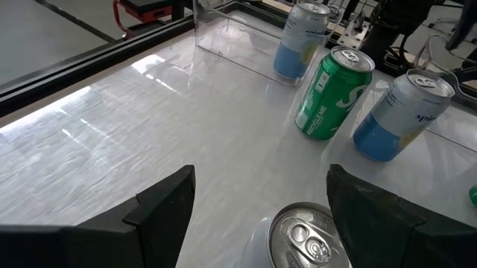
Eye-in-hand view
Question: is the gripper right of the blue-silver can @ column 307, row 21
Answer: no

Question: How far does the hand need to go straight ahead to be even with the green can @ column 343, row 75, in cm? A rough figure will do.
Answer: around 19 cm

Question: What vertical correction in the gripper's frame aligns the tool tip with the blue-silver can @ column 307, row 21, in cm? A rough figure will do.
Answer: 10 cm up

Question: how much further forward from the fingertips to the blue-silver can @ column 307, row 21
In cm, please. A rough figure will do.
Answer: around 31 cm

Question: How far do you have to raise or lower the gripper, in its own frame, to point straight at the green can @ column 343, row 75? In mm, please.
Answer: 26 mm up

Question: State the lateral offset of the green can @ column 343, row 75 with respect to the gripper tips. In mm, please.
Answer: 110 mm to the right

